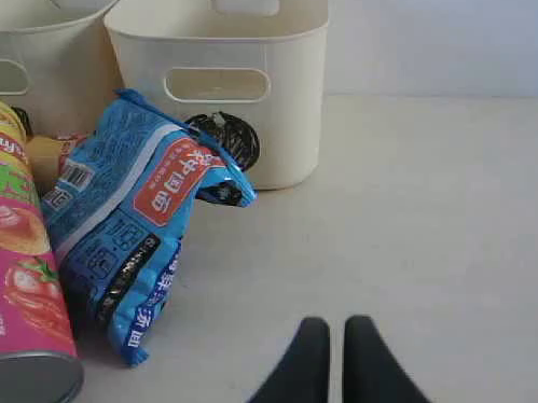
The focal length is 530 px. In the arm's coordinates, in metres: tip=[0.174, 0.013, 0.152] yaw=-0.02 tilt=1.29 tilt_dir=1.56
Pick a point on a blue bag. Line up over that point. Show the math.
Blue bag: pixel (130, 223)
Spot straight below the gripper: below the picture
Error right in the picture ≈ -0.131 m
Error up in the picture ≈ 0.185 m
Picture right, in the arm's axes = (cos(yaw), sin(yaw)) = (cos(-0.02), sin(-0.02)) = (1.000, -0.020)
Picture up, in the arm's axes = (-sin(yaw), cos(yaw)) = (0.020, 1.000)
Move = error right × picture right + error up × picture up = -0.131 × (1.000, -0.020) + 0.185 × (0.020, 1.000) = (-0.127, 0.188) m
Goal = tip + move = (0.174, 0.013) + (-0.127, 0.188) = (0.047, 0.201) m
Length of the move = √((-0.127)² + 0.188²) = 0.227 m
Already lined up (within 0.02 m)? 0.227 ≥ 0.02, so no
